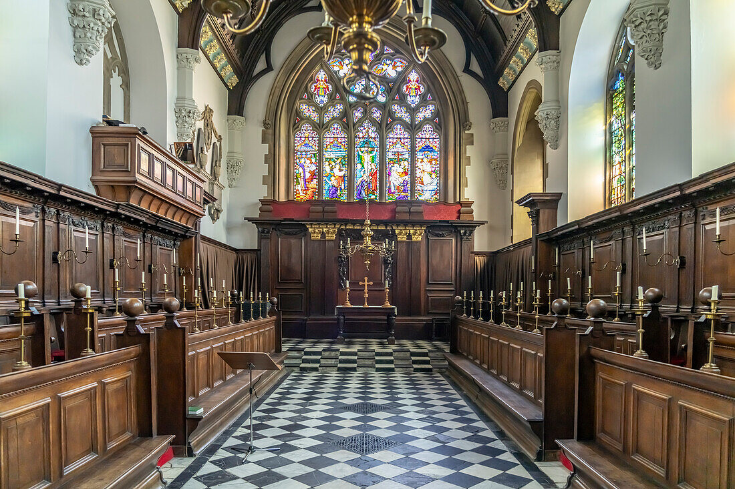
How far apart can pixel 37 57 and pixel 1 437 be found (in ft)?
19.0

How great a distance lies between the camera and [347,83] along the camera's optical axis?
406cm

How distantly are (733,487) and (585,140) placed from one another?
9.09 m

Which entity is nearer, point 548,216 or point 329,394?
point 329,394

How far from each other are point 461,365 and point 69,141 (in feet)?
21.5

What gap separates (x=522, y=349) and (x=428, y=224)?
8206mm

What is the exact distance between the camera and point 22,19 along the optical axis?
21.8 feet

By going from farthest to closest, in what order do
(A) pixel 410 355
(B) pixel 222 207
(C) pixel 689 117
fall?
(B) pixel 222 207 → (A) pixel 410 355 → (C) pixel 689 117

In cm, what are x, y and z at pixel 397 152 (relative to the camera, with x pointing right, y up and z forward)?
(88, 274, 1620)

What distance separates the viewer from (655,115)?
7.74 metres

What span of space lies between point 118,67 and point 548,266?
29.6ft

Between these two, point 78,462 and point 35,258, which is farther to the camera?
point 35,258

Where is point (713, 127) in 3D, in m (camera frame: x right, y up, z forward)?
(3.86, 1.30, 6.09)

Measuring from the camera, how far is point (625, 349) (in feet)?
18.3

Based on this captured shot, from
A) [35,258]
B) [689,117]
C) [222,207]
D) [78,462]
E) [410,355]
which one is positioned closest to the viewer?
[78,462]

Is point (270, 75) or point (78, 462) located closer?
point (78, 462)

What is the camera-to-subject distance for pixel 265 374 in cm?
843

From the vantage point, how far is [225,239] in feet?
49.4

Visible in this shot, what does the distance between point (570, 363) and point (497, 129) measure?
38.1 ft

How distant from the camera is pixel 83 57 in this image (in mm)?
7543

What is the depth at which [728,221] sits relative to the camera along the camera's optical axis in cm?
545

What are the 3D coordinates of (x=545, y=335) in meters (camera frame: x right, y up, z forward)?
(1.54, -0.79, 4.73)

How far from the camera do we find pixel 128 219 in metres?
8.02
